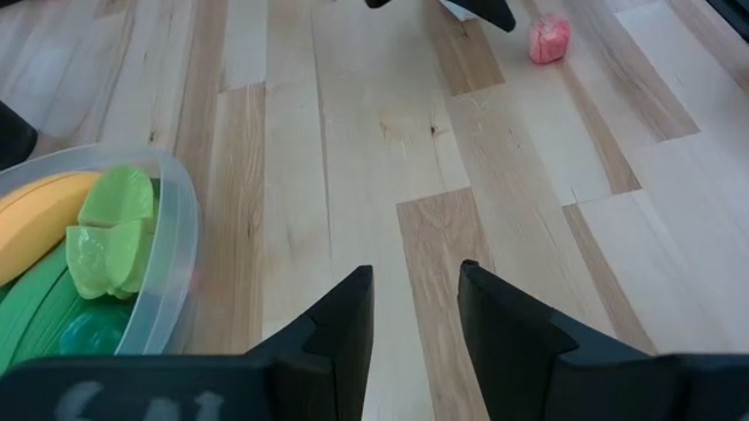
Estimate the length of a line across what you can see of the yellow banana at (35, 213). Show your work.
Actual size ≈ 3.3 cm
Endpoints: (17, 190), (58, 241)
Size in the image = √((58 - 17)² + (241 - 190)²) = 65 px
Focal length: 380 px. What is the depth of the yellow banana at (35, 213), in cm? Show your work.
Depth = focal length · actual size / size in the image = 380 · 3.3 / 65 = 19.3 cm
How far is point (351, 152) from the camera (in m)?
0.259
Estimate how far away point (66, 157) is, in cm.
24.1
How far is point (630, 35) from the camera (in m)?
0.253
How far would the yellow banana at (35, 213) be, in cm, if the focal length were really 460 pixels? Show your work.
Depth = focal length · actual size / size in the image = 460 · 3.3 / 65 = 23.4 cm
